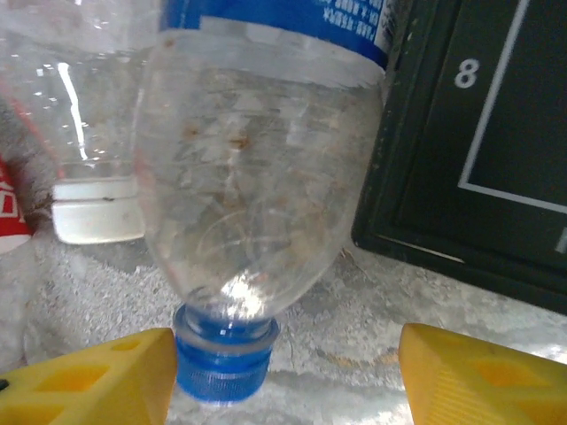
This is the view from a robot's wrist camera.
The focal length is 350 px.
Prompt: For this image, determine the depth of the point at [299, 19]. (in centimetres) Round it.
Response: 6 centimeters

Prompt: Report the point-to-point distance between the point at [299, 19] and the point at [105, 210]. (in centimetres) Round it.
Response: 8 centimeters

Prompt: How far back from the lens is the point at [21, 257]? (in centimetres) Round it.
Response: 19 centimeters

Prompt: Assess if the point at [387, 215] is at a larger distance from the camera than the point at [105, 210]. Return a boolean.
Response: false

